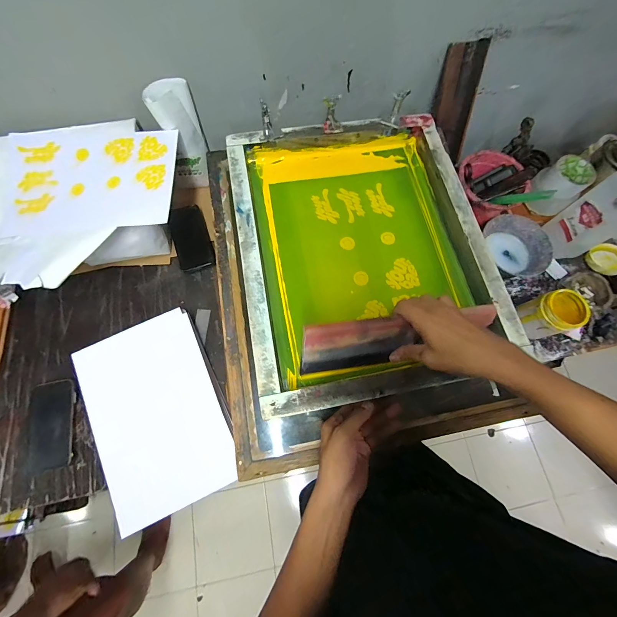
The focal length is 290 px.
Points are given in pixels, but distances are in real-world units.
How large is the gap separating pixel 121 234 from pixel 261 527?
1.220m

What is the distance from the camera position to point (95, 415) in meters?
0.553

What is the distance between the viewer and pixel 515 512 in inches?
51.39

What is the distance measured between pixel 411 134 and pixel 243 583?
158.9 cm

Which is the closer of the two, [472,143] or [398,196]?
[398,196]

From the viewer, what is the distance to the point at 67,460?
0.550 meters

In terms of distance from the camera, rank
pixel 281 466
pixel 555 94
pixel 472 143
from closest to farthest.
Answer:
pixel 281 466 < pixel 472 143 < pixel 555 94

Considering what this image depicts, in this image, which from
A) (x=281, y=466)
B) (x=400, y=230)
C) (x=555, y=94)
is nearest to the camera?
(x=281, y=466)

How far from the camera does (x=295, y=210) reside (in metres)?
0.545

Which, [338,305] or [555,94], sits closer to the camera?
[338,305]

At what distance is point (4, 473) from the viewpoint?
54.3cm

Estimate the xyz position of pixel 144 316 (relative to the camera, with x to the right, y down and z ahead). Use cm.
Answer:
(-36.3, 1.7, 65.1)

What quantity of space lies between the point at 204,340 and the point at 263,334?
26.8 cm

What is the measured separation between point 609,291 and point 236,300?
800 millimetres

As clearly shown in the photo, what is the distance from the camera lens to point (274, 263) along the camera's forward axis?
1.682 feet

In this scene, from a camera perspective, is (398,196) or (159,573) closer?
(398,196)

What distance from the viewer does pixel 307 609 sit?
31.4 centimetres

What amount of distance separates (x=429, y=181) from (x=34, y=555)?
184.5cm

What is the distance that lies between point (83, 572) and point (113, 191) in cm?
79.2

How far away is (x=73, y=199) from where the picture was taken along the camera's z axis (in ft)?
1.845

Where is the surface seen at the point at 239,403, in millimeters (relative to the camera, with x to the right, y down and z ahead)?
(-109, 149, 463)

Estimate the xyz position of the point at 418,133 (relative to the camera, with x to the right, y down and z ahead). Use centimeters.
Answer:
(22.0, -35.2, 59.2)

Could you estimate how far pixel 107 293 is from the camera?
658 mm
